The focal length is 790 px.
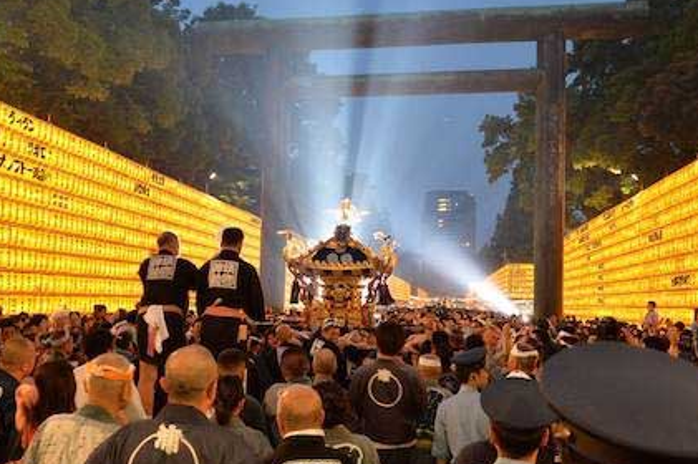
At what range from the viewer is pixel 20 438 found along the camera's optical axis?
421 centimetres

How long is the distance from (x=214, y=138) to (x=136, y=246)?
34.4 ft

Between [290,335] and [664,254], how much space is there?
17273mm

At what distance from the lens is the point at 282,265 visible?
27432 mm

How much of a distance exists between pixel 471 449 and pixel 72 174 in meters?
16.5

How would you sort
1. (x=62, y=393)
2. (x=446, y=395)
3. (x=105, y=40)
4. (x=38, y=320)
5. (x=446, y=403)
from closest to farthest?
(x=62, y=393)
(x=446, y=403)
(x=446, y=395)
(x=38, y=320)
(x=105, y=40)

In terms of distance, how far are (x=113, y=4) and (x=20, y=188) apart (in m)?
7.03

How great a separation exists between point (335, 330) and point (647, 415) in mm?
9453

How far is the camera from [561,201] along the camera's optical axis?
27.0 meters

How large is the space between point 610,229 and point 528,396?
92.9 feet

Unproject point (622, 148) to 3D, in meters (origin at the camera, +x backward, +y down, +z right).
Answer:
(-29.87, -3.14, 10.28)

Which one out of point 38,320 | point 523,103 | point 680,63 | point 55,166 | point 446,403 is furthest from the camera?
point 523,103

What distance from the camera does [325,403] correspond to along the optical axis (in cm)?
483

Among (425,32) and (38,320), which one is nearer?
(38,320)

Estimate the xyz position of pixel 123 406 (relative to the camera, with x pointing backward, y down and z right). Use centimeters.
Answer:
(-381, 85, -110)

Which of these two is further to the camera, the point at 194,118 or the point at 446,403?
the point at 194,118

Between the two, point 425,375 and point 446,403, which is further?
point 425,375

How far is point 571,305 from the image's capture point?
41106 mm

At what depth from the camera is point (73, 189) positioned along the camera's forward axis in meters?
18.9

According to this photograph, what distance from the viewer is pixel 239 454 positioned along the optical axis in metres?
3.15

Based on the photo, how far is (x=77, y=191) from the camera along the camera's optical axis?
751 inches

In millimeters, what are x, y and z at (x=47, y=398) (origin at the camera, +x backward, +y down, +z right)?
(-4088, 871, -1576)

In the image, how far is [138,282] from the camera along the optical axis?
23.1 m
